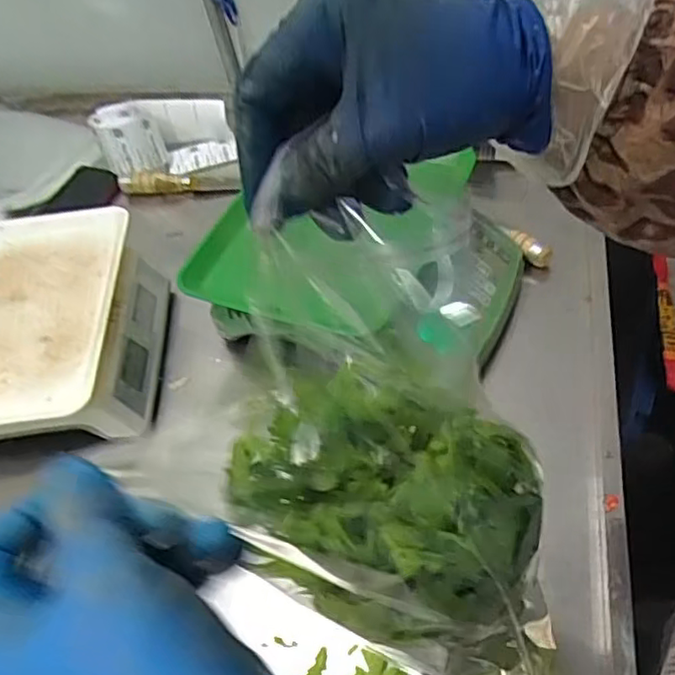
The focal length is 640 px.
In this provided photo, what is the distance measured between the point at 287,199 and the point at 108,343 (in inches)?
18.21

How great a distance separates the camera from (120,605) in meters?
0.159

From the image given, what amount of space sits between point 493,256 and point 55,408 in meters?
0.452

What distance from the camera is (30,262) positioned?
74.5 centimetres

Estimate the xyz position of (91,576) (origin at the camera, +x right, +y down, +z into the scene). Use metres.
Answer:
(-0.061, 0.061, 0.164)

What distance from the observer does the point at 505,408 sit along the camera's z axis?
0.603 m

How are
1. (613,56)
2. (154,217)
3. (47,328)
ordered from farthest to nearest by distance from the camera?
(154,217) > (47,328) > (613,56)

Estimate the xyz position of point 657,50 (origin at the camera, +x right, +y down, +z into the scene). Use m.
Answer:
(0.127, -0.111, 0.256)

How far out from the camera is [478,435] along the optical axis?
0.315m

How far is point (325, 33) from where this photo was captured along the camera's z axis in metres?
0.236

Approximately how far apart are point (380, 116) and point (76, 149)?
3.142 feet

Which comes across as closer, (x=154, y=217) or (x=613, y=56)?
(x=613, y=56)

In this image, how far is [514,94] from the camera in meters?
0.246

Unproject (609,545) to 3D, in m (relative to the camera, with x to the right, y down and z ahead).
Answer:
(0.228, 0.174, 0.484)

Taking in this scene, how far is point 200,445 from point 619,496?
440 millimetres

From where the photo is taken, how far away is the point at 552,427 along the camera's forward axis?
0.586 metres

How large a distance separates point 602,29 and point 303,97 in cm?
10.8

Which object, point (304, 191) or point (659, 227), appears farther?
point (659, 227)

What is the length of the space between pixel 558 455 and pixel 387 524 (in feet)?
1.072

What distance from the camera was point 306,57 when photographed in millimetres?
241

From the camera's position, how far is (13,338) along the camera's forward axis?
2.234ft

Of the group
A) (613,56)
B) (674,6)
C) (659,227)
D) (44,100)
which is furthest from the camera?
(44,100)

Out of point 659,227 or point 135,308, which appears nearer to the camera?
point 659,227
